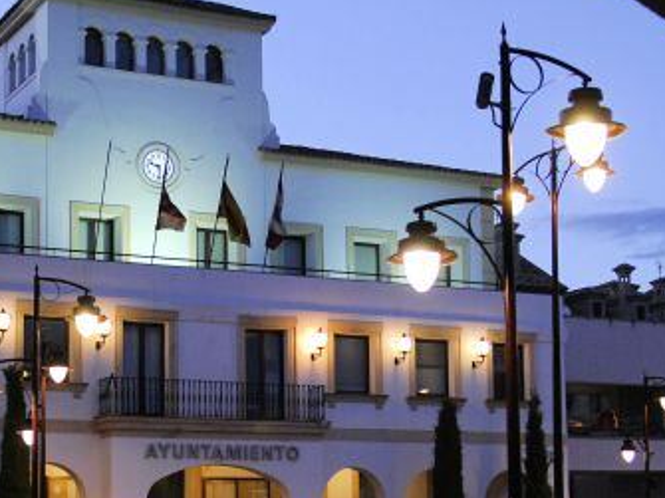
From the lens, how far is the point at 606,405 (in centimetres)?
4860

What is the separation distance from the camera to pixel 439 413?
4022 centimetres

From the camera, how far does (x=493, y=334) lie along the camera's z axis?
41964 mm

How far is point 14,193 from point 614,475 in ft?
67.2

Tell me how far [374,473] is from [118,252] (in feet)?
26.3

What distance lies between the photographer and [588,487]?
166 ft

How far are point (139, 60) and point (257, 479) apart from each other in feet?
34.8

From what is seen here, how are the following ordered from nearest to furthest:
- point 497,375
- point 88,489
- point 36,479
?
point 36,479 < point 88,489 < point 497,375

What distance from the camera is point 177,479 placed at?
40.9m

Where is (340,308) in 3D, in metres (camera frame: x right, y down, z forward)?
(0.18, 1.38, 39.56)

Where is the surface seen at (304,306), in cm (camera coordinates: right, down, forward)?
(-64, 132, 3901)

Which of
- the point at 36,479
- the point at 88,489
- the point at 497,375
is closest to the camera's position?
the point at 36,479

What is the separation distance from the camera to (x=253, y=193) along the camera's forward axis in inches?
1679

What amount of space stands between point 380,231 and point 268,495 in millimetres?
7497

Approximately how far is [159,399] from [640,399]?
17.3 metres

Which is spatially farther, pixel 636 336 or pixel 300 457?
pixel 636 336

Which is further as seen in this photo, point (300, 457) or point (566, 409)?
point (566, 409)

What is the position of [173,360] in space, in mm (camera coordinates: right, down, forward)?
(-3474, 2431, 37243)

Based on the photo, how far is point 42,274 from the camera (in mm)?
36035

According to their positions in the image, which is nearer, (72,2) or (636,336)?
(72,2)

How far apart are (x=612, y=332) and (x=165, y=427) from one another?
1633 cm

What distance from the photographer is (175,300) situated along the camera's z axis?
37.5 meters

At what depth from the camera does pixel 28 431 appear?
30420mm
